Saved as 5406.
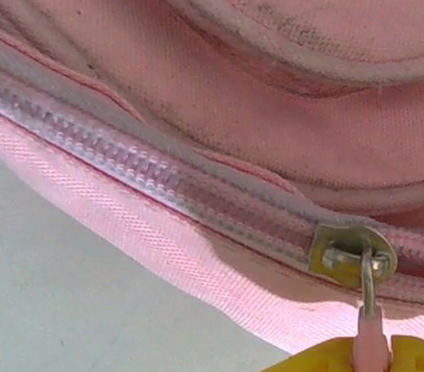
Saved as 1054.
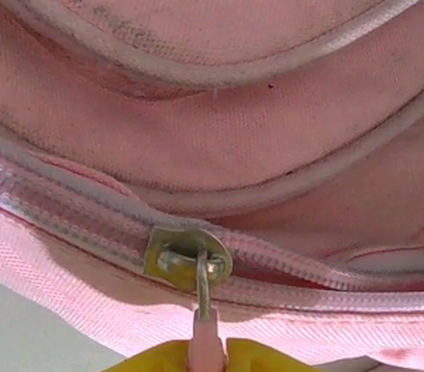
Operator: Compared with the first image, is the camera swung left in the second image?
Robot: no
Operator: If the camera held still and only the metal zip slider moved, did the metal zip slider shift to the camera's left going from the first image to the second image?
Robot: yes
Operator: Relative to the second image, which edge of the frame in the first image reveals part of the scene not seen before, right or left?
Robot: left
